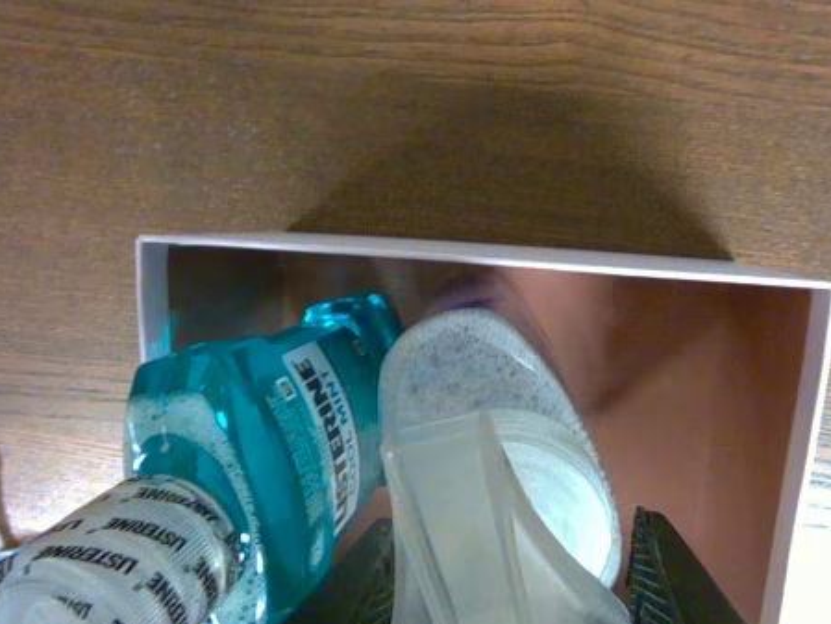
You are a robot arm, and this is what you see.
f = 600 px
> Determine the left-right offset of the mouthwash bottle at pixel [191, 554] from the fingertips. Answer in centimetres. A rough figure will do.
left by 6
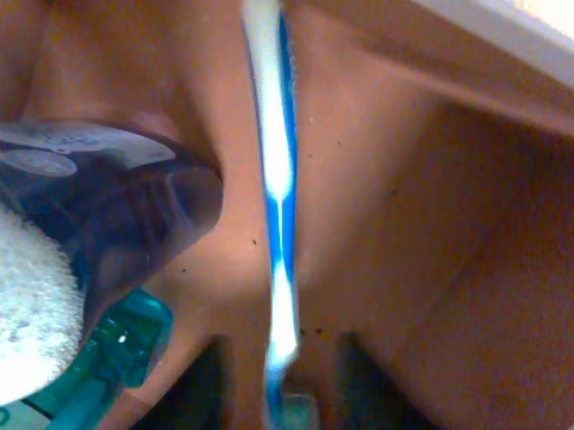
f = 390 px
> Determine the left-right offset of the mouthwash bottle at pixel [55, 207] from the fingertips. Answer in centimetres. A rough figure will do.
left by 4
